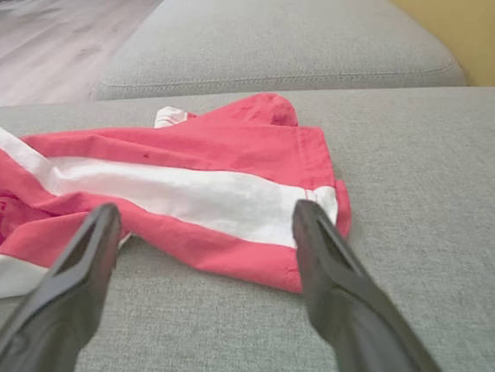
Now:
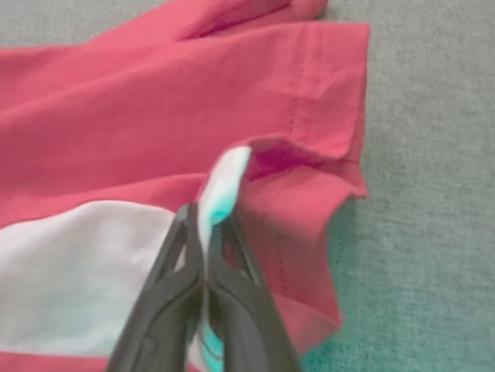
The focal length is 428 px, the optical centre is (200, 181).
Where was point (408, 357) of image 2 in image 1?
[240, 328]
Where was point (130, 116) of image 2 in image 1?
[79, 206]
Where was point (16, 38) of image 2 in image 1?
out of view
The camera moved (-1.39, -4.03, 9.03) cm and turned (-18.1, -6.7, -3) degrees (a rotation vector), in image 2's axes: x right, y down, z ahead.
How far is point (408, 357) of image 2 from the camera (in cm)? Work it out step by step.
In image 1: (240, 328)
Lens distortion: small
Without the rotation = (240, 328) rotated by (18.1, 6.7, 3) degrees = (284, 192)
Shift in y = 192 − 357 = -165 px
Pixels from centre = 192 − 181 = 11 px
Depth = (focal length × move down − pixels from centre × move ahead) / shift = (428 × (-4.03) − 11 × 9.03) / (-165) = (-1724.84 − 99.33) / (-165) = -1824.17 / (-165) = 11.1 cm
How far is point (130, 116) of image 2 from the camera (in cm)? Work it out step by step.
In image 1: (79, 206)
Lens distortion: small
Without the rotation = (79, 206) rotated by (18.1, 6.7, 3) degrees = (131, 64)
Shift in y = 64 − 116 = -52 px
Pixels from centre = 64 − 181 = -117 px
Depth = (focal length × move down − pixels from centre × move ahead) / shift = (428 × (-4.03) − (-117) × 9.03) / (-52) = (-1724.84 − (-1056.51)) / (-52) = -668.33 / (-52) = 12.9 cm
